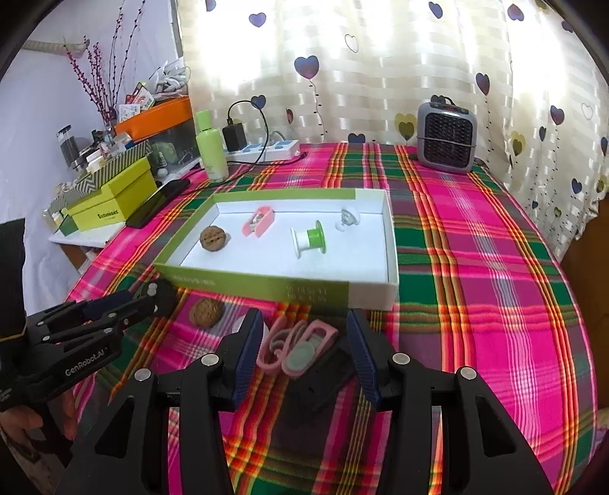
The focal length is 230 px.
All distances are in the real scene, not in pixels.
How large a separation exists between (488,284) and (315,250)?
0.624ft

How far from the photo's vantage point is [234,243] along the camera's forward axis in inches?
10.93

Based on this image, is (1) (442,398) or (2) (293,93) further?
(2) (293,93)

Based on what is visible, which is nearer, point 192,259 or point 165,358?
point 165,358

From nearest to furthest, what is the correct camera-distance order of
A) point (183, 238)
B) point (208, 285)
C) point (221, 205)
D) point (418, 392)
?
point (418, 392) → point (208, 285) → point (183, 238) → point (221, 205)

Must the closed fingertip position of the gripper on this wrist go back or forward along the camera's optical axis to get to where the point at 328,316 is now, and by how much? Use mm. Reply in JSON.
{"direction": "forward", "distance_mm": 59}

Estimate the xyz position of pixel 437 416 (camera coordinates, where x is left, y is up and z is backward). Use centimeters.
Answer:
(-9.2, -11.0, -11.2)

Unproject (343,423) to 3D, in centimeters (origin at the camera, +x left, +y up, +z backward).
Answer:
(-2.7, -11.0, -12.4)

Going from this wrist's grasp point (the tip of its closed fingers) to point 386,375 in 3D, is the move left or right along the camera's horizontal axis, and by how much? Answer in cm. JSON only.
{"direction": "right", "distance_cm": 2.8}

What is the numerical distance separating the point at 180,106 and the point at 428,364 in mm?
740

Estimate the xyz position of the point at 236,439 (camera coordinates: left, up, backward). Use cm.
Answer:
(4.5, -12.7, -12.0)

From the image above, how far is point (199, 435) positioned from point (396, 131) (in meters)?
0.66

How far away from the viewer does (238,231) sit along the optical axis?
0.29 m

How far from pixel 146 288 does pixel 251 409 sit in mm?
166

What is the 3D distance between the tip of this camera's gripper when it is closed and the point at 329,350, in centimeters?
3.7

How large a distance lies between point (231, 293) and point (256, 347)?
123mm

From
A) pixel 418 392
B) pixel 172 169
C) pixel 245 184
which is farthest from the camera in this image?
pixel 172 169

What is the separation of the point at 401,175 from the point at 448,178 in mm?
94

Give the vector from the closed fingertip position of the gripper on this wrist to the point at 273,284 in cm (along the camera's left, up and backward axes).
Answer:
(2.4, 1.3, -5.8)

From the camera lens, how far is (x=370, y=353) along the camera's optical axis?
0.08 metres

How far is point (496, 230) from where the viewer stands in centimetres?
23.3

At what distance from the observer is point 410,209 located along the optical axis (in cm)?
28.6

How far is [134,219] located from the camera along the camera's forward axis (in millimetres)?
375

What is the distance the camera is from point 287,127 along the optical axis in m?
0.57

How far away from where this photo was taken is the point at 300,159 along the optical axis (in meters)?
0.47

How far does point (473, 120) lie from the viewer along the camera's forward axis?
0.28 metres

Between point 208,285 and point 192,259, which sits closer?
point 208,285
